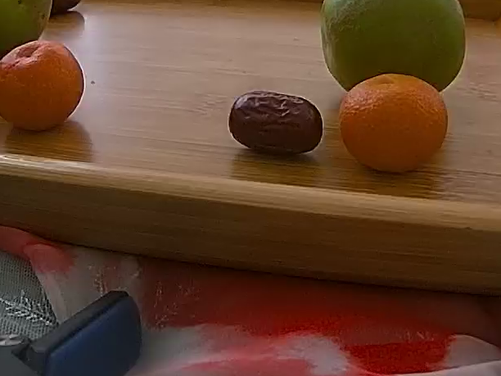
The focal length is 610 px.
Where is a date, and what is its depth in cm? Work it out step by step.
Position in the image: (276, 123)
Edge pixels: (228, 117), (322, 131)
Size in the image = √((322 − 228)² + (131 − 117)²) = 95 px
Real size ≈ 3.2 cm
Distance from the camera = focal length × real size / size in the image = 610 × 3.2 / 95 = 20.5 cm
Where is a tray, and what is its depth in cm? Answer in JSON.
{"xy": [209, 203], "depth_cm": 15.3}
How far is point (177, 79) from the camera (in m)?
0.26
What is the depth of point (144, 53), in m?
0.29
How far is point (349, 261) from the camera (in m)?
0.16
